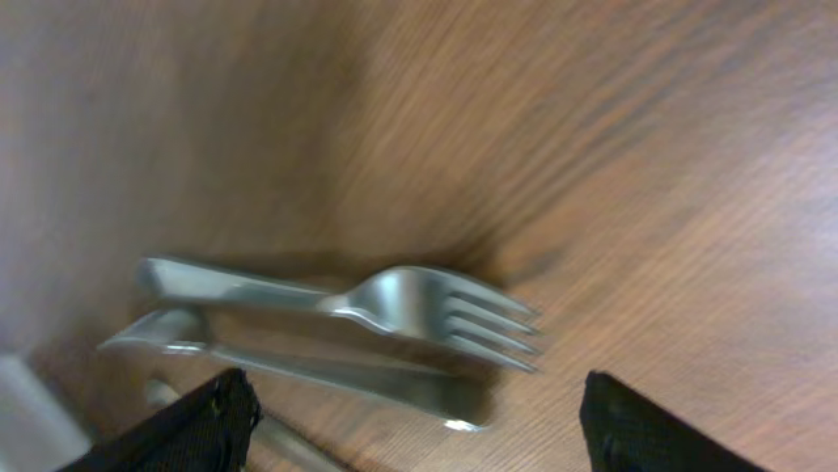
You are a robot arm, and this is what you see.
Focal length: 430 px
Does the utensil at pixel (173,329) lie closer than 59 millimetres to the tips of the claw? No.
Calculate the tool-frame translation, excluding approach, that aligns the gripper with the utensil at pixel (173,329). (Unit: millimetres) Left 106 millimetres, down 43 millimetres.
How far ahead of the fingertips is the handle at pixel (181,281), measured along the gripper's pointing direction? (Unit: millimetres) Approx. 95 millimetres.
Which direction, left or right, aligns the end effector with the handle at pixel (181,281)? Left.
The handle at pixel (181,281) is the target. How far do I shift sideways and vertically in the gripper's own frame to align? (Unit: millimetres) Left 108 millimetres, down 29 millimetres.
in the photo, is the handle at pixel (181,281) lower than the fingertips No.
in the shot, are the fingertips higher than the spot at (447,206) No.
